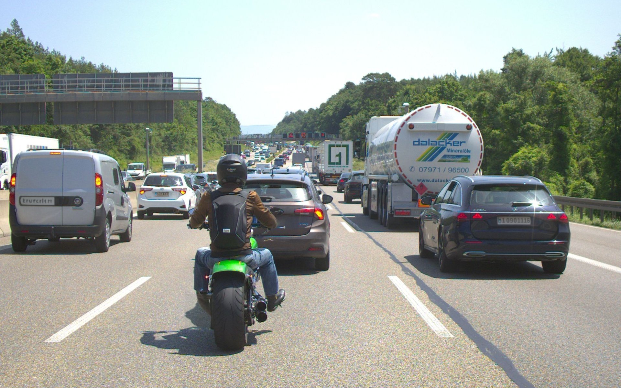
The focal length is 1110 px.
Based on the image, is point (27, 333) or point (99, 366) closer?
point (99, 366)

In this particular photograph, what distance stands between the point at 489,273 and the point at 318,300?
4698 mm

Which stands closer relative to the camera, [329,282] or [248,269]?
[248,269]

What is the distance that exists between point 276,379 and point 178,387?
32.9 inches

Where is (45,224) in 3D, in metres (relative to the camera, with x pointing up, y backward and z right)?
(-0.60, -19.76, -4.69)

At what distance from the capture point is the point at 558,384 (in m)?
8.04

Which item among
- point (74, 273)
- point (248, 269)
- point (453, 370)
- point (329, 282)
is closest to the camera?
point (453, 370)

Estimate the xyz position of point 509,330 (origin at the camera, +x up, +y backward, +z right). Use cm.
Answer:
(-137, -1090, 198)

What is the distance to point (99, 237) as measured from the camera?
20.1 m

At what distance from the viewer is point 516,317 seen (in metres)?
11.8

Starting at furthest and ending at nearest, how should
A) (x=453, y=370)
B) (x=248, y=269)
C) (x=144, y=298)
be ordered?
(x=144, y=298), (x=248, y=269), (x=453, y=370)

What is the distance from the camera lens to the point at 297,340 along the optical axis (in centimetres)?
1010

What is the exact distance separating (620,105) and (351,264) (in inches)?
2110

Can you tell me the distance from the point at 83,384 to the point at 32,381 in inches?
16.6

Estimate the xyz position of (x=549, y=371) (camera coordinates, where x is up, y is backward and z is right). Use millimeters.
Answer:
(-1386, -8515, 1853)

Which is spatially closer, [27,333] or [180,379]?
[180,379]

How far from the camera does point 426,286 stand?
14.8 m

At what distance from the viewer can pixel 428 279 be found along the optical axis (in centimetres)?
1608

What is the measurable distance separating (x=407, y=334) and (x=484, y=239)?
17.4 feet

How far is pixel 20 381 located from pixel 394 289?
7.08 metres

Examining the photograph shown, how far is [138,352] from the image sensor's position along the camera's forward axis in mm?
9243

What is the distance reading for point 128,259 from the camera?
61.9ft

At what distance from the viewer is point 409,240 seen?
2480cm
